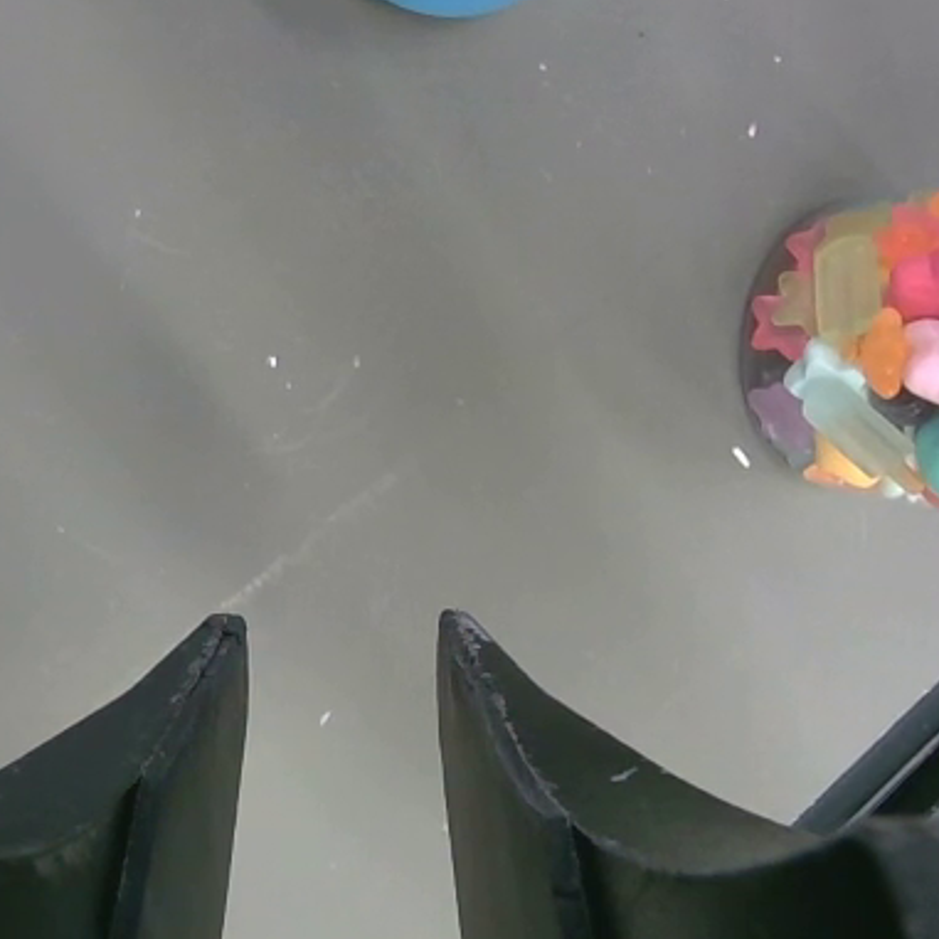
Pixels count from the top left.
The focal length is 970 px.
the jar located at column 925, row 358 side relative to gripper (left/right)	right
lens-to-jar located at column 925, row 358 distance	0.223m
